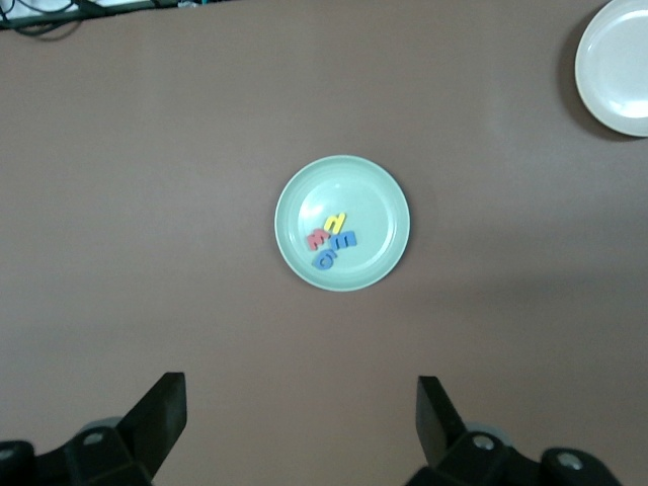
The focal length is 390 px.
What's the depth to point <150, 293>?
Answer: 641 mm
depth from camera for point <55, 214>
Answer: 643 mm
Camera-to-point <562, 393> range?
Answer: 601 mm
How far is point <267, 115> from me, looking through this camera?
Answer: 603 mm
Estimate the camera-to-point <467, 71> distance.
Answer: 575 mm
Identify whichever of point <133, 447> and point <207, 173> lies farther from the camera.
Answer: point <207, 173>
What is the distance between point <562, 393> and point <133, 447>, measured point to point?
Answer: 665 mm
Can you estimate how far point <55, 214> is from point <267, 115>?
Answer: 389 mm
